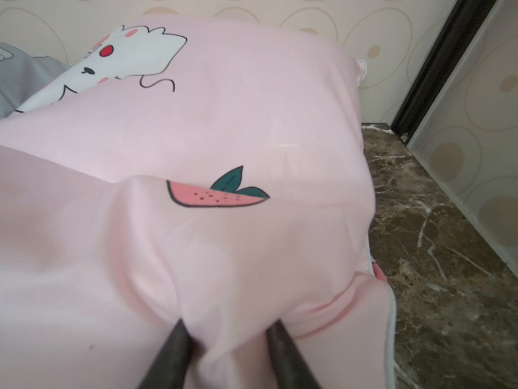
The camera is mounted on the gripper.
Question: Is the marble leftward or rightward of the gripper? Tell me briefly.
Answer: Confirmed: right.

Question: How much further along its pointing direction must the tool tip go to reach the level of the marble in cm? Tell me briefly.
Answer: About 6.1 cm along the axis.

